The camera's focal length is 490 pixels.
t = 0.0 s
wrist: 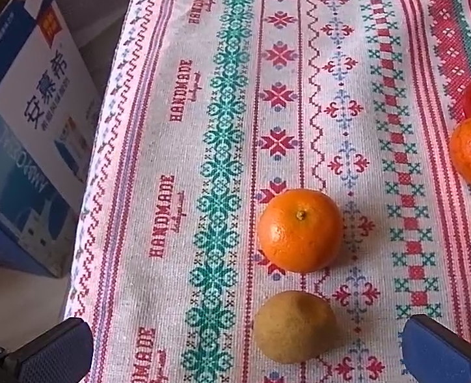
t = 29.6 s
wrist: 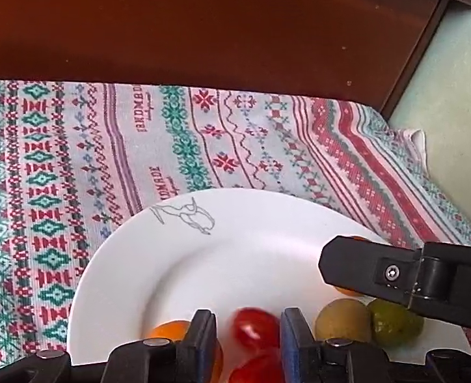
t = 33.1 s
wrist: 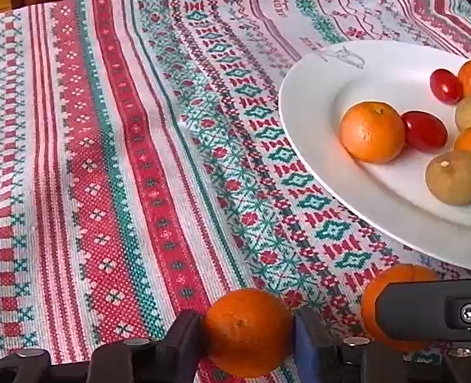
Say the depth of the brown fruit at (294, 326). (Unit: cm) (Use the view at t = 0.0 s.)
15.7 centimeters.
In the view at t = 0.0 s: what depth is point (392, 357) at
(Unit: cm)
16.8 centimeters.
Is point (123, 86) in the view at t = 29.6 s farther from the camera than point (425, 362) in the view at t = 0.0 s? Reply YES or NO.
YES.
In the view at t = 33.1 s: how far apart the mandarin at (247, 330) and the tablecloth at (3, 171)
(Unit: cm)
15.1 centimeters.
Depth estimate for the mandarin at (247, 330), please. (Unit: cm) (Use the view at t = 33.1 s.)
14.0 centimeters.
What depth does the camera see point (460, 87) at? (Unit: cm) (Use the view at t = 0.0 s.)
23.2 centimeters.
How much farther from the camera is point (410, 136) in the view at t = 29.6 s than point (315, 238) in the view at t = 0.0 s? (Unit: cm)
24.6 centimeters.
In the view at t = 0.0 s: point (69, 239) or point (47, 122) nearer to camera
Point (47, 122).
